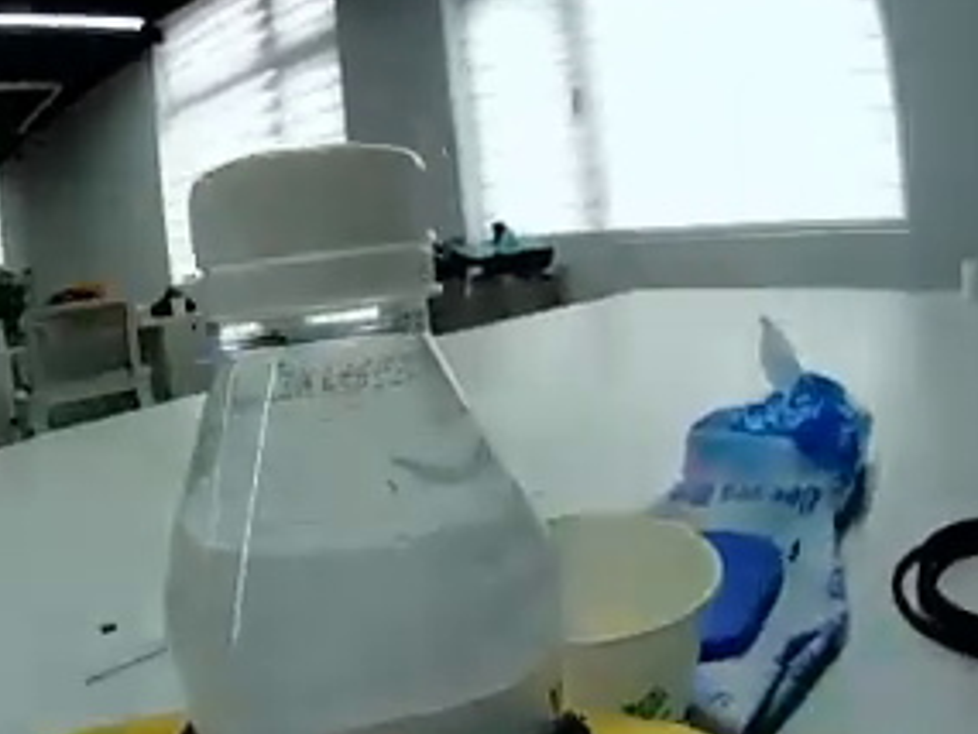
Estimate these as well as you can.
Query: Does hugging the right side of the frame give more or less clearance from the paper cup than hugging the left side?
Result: less
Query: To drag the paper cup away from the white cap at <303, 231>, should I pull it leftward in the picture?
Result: no
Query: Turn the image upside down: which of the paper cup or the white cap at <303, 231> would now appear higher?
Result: the paper cup
